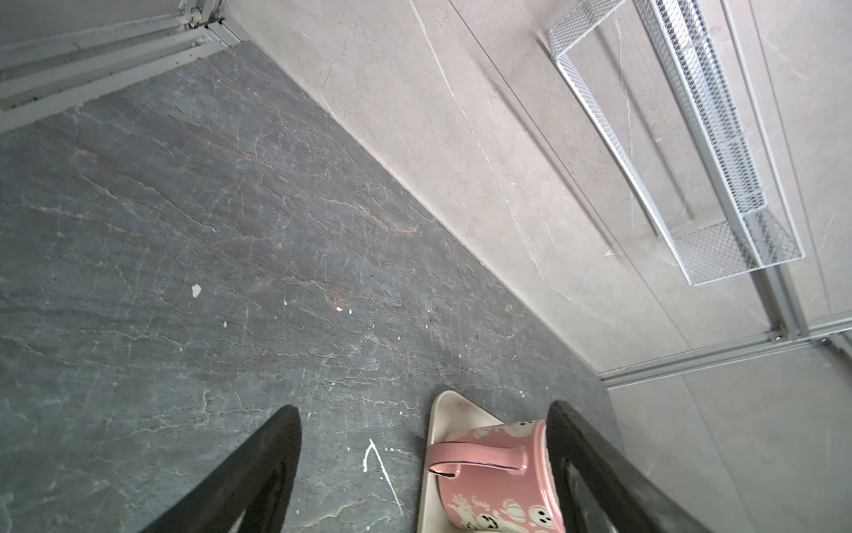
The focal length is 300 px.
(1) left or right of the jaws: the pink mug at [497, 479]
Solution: Right
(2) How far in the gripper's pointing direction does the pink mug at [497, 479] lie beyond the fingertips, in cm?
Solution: Roughly 9.6 cm
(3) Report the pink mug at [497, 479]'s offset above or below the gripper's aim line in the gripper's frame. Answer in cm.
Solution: Down: 21.1 cm
